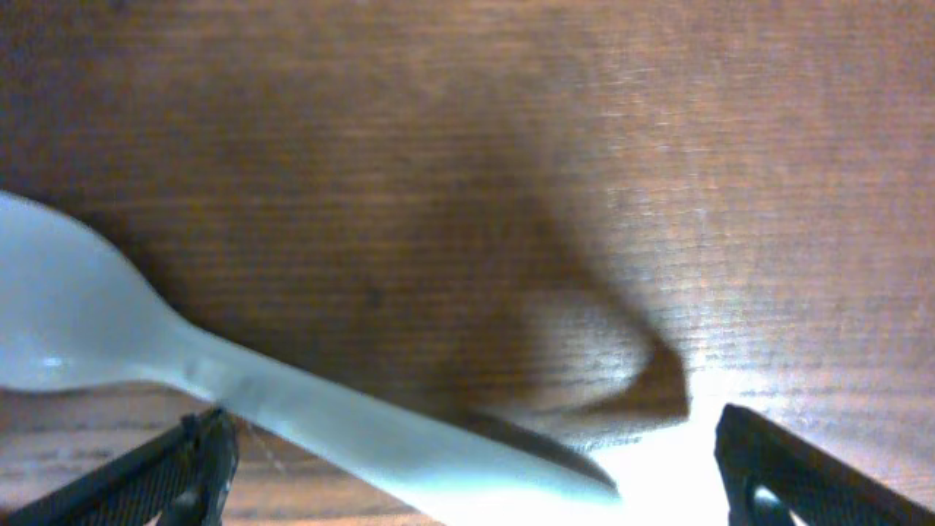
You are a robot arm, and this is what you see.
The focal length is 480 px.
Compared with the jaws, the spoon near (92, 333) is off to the left.
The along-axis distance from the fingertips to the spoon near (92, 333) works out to 0.6 centimetres.
